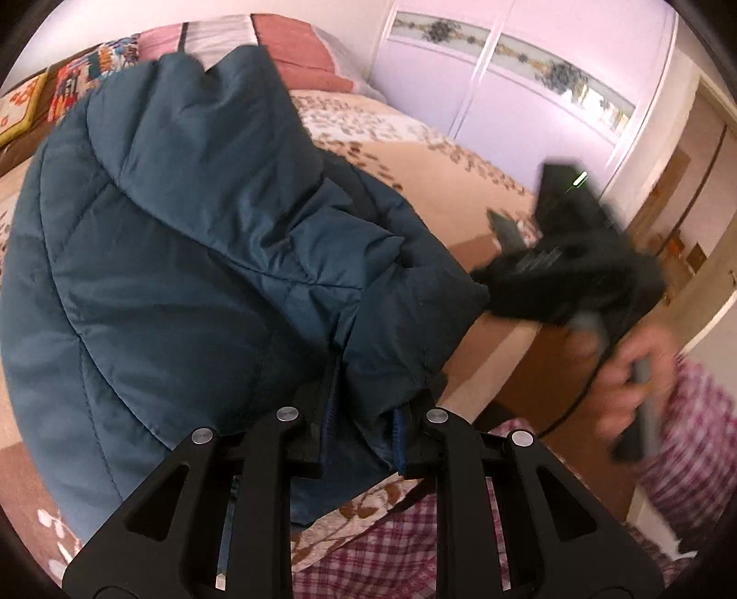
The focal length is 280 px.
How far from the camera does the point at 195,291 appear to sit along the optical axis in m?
0.106

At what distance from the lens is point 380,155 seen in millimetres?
510

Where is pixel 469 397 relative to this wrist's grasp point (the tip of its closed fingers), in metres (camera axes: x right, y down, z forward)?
(0.097, 0.060, 0.103)

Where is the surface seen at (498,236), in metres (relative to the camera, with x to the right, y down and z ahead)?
(0.227, -0.099, 0.431)

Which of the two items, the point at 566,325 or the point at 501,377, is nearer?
the point at 566,325

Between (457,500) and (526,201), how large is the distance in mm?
765

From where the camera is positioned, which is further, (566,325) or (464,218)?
(464,218)

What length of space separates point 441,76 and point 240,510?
1.876 meters

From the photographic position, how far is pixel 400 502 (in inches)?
6.55

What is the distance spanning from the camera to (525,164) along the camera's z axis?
1.167m

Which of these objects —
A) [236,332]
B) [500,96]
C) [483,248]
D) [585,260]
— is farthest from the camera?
[500,96]

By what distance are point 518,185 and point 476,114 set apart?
2.883 feet

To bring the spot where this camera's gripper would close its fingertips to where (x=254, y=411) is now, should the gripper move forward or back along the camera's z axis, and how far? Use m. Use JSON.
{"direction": "back", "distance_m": 0.030}

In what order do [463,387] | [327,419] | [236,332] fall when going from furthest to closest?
[463,387], [236,332], [327,419]

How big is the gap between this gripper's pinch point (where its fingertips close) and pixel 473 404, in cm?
15.7

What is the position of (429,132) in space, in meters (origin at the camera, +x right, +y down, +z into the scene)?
(0.210, -0.523, 0.780)

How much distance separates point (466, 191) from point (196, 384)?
554 mm

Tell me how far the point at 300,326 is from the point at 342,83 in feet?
3.903

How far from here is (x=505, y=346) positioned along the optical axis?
28.7 centimetres

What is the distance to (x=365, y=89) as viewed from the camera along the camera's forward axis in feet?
3.288

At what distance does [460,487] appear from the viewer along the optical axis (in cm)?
5.1

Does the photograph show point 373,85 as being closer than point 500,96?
No

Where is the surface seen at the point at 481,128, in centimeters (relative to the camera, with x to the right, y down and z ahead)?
(64.3, -90.9, 125.0)

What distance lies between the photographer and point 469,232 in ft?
1.323

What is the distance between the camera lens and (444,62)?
1.197 metres

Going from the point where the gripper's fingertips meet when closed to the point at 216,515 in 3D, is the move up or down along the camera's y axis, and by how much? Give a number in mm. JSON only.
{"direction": "down", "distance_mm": 23}

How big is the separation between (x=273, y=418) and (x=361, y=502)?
0.456 feet
